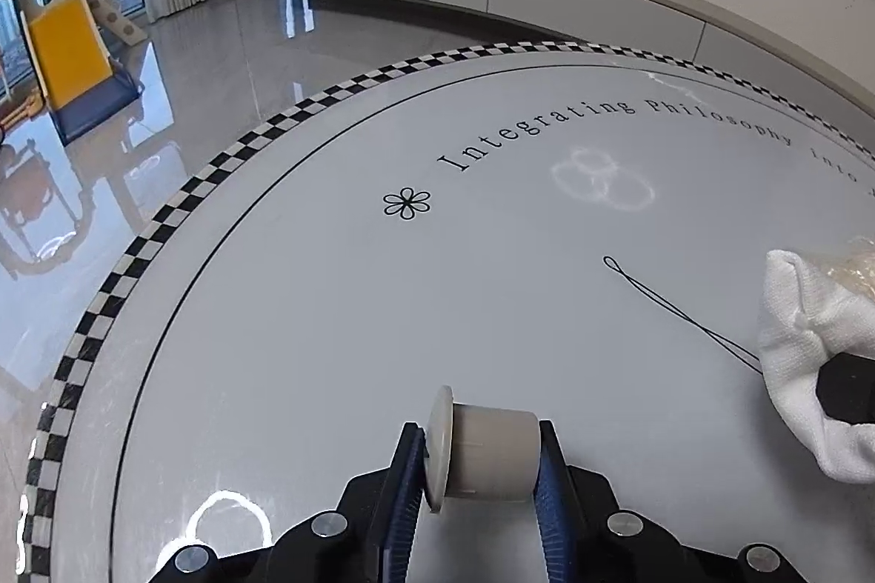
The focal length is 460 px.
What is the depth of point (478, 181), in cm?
22.0
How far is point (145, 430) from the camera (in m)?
0.131
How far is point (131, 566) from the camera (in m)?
0.104
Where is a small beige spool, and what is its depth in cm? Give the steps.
Pixel: (483, 452)
Opposite edges: (427, 447), (539, 453)
Size in the image = sqrt((539 - 427)^2 + (453 - 447)^2) = 112 px
True size: about 2.6 cm
Distance = focal length * true size / size in the image = 460 * 2.6 / 112 = 10.7 cm
